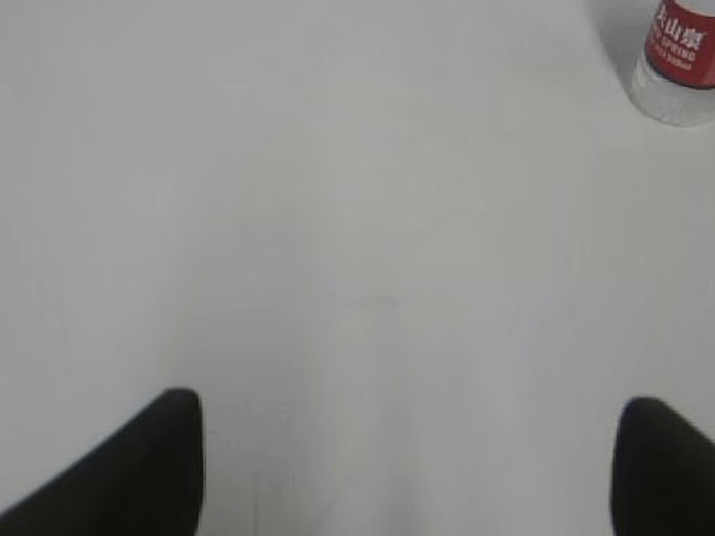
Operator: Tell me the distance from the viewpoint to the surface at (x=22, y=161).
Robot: 18.3 inches.
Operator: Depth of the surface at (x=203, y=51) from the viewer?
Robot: 20.6 inches.
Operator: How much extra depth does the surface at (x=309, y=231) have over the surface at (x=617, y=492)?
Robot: 12.2 inches.
